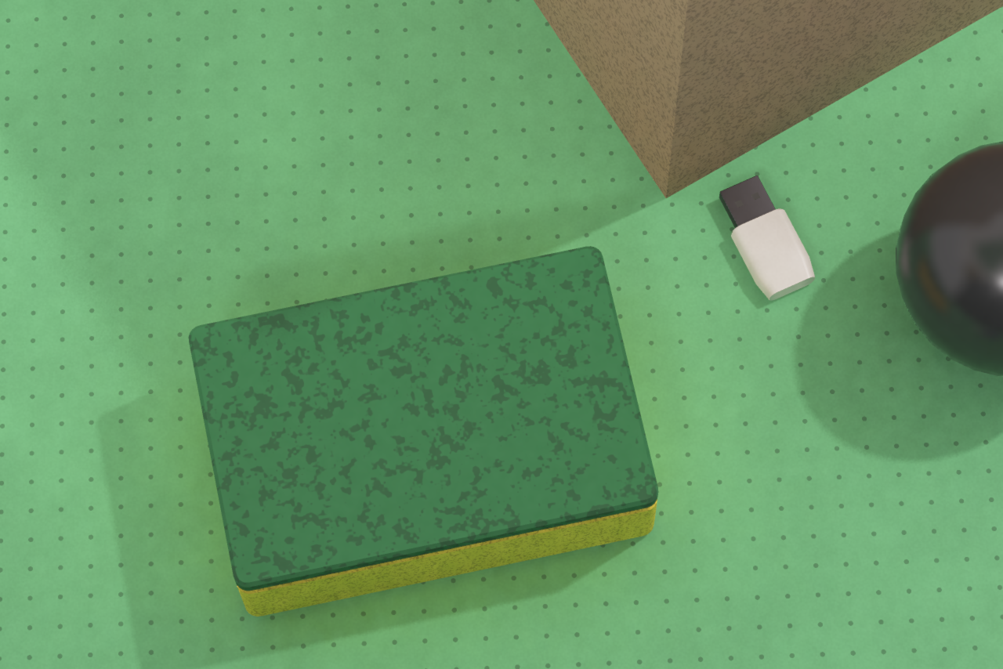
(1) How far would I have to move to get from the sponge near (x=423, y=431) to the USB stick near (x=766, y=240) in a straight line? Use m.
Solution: 0.118
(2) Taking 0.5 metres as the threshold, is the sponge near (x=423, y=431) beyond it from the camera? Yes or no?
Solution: yes
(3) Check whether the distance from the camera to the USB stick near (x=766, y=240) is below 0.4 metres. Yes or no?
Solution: no
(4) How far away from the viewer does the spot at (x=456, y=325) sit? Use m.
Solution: 0.807
